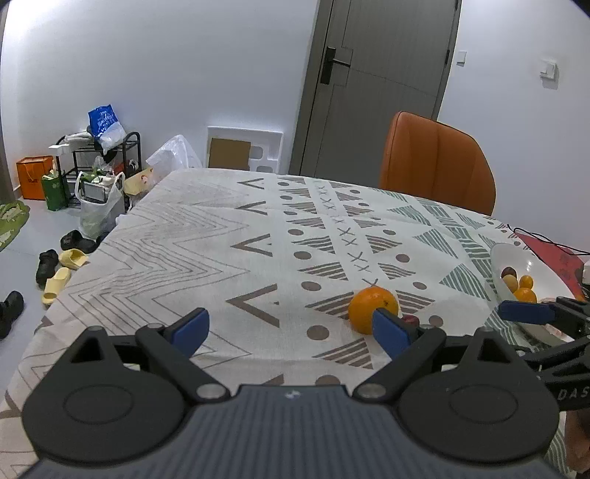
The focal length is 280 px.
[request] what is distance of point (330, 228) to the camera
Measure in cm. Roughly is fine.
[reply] 34
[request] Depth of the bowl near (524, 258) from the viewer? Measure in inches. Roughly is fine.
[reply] 13
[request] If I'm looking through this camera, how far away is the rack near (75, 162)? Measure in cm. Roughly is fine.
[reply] 145
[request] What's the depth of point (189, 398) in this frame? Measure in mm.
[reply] 57
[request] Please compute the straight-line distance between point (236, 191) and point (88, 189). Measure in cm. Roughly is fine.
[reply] 138
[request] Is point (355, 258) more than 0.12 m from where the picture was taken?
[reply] yes
